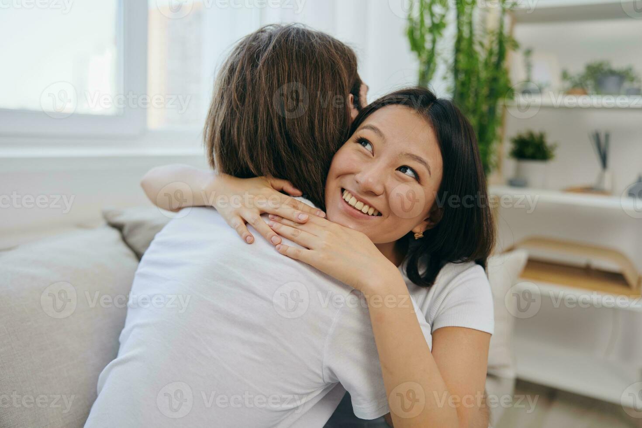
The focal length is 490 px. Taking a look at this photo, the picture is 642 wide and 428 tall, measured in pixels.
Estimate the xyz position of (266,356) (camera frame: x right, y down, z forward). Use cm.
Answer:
(-8, 21, 74)

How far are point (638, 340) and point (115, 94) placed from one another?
262 centimetres

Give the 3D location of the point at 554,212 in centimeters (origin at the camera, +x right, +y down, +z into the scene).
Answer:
(122, -1, 255)

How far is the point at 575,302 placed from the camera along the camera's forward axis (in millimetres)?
2459

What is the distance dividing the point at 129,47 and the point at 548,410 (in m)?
2.32

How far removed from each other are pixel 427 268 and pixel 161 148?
120 centimetres

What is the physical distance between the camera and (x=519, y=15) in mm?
2246

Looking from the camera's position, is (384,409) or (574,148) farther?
(574,148)

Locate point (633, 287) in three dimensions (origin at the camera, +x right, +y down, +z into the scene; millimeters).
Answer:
(1303, 307, 2029)

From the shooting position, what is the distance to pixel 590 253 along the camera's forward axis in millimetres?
2105

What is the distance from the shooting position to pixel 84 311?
93cm

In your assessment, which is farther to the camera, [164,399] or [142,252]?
[142,252]

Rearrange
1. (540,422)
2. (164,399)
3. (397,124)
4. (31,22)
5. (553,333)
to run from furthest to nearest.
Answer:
(553,333), (540,422), (31,22), (397,124), (164,399)

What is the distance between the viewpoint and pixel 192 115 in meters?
2.17

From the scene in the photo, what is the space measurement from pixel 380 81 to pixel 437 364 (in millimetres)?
1634

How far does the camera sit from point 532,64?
234 centimetres

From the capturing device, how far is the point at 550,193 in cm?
217

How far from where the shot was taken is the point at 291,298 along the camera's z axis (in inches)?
28.8

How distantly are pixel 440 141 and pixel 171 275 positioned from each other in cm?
56

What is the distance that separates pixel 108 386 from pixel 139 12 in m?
1.35

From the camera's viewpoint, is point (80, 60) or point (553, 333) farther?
point (553, 333)

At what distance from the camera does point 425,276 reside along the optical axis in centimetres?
107

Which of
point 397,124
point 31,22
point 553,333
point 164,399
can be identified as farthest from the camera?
point 553,333
